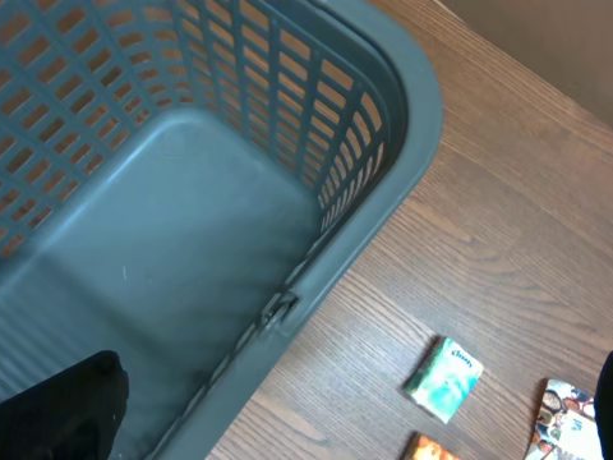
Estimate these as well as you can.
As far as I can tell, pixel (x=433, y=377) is 428 mm from the camera.
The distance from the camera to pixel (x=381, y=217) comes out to 191 mm.
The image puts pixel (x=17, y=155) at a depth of 371 mm.
